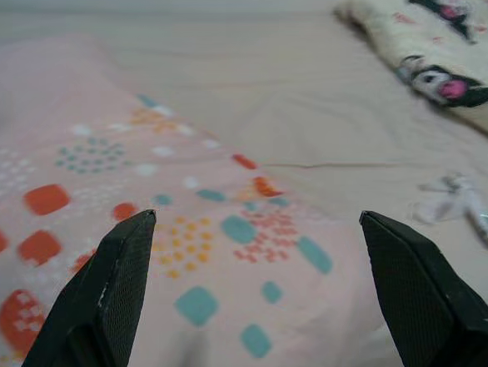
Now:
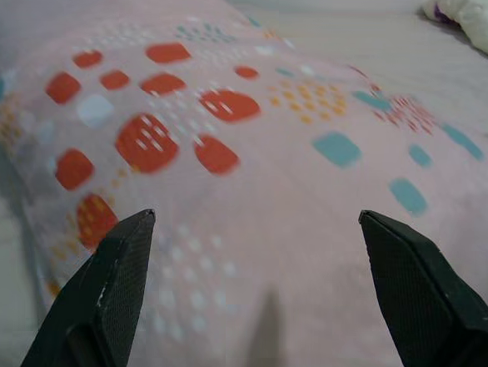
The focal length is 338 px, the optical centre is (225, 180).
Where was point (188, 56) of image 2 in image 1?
[67, 202]
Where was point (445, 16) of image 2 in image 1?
[357, 21]
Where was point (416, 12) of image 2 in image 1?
[333, 12]
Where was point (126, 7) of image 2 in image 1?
[7, 119]
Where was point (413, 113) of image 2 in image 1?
[275, 235]
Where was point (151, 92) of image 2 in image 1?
[29, 259]
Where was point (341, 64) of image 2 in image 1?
[226, 158]
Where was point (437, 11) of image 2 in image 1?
[350, 15]
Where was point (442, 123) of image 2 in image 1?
[302, 237]
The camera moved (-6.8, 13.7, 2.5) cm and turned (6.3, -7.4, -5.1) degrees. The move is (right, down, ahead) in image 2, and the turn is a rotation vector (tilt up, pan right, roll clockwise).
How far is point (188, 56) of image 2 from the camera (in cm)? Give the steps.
Same point in image 1: (67, 202)
Lens distortion: small
Corrected for the turn = (67, 202) rotated by (-6.3, 7.4, 5.1) degrees = (113, 226)
Parallax in y = 226 - 56 = 170 px
Pixels from centre = 226 - 180 = 46 px
Depth = (focal length * move down - pixels from centre * move ahead) / parallax = (338 * 13.7 - 46 * 2.5) / 170 = (4630.6 - 115) / 170 = 4515.6 / 170 = 26.6 cm
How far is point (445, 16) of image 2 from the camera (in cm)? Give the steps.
Same point in image 1: (357, 21)
Lens distortion: small
Corrected for the turn = (357, 21) rotated by (-6.3, 7.4, 5.1) degrees = (416, 70)
Parallax in y = 70 - 16 = 54 px
Pixels from centre = 70 - 180 = -110 px
Depth = (focal length * move down - pixels from centre * move ahead) / parallax = (338 * 13.7 - (-110) * 2.5) / 54 = (4630.6 - (-275)) / 54 = 4905.6 / 54 = 90.8 cm
